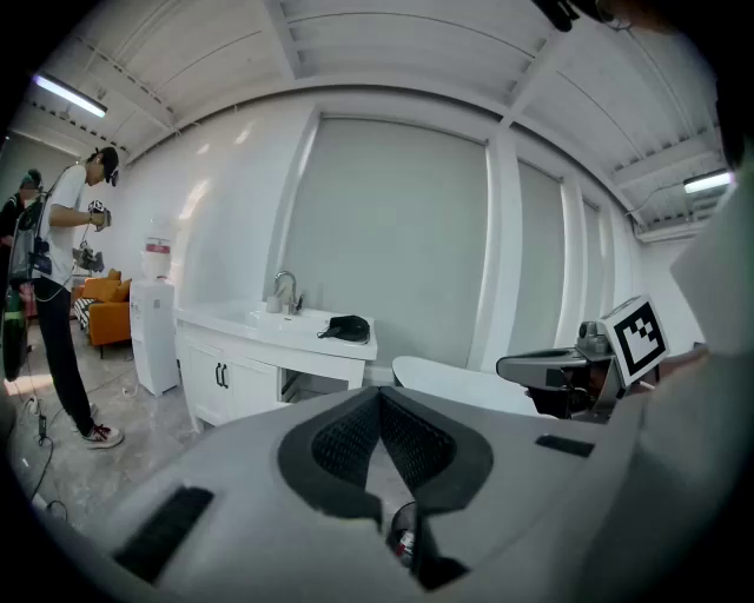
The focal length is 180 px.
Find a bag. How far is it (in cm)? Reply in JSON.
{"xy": [344, 327], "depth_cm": 83.2}
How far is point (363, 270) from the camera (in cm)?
125.9
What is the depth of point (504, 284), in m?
1.13
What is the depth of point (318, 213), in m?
1.24
